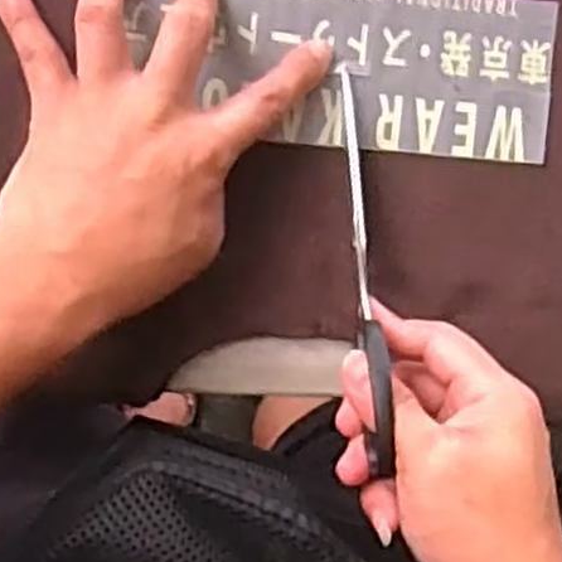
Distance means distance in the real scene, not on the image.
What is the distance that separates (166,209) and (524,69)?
0.619 ft

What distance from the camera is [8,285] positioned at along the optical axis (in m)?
0.36

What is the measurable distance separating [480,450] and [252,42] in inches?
8.21

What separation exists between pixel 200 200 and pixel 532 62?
0.18 metres

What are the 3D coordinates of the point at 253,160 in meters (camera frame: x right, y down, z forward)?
(-0.013, -0.057, 0.454)

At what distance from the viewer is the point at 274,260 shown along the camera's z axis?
0.46m

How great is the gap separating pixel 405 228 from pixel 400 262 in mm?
16

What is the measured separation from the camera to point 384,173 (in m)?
0.46

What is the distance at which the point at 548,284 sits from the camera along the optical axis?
0.46 metres

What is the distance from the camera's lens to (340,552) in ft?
1.39

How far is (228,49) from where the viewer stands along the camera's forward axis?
0.44 meters

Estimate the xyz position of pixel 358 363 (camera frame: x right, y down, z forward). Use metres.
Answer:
(0.032, 0.034, 0.401)

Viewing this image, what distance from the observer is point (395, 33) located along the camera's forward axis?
448 mm

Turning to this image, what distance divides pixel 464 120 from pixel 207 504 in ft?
0.69

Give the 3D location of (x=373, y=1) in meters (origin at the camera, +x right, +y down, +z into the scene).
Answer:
(0.043, -0.130, 0.446)

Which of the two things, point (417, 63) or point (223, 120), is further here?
point (417, 63)

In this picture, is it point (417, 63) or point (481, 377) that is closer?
point (481, 377)

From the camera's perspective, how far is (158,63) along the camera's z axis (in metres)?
0.40

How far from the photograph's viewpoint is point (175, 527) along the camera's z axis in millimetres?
402

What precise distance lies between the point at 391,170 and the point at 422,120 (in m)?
0.03

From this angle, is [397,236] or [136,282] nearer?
[136,282]
